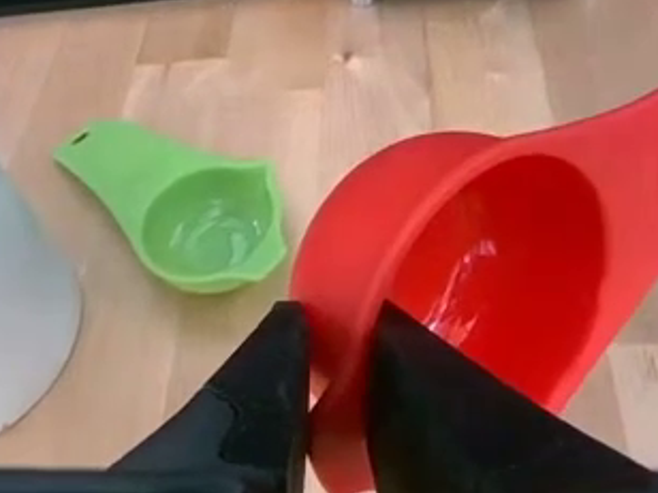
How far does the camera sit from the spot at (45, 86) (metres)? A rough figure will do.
0.33 metres
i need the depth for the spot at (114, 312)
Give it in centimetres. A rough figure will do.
25 centimetres
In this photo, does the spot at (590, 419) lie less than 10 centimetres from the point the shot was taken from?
nope
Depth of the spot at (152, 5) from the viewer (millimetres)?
357 millimetres
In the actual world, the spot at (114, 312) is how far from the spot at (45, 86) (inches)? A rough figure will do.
6 inches
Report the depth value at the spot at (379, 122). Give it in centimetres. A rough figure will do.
29 centimetres
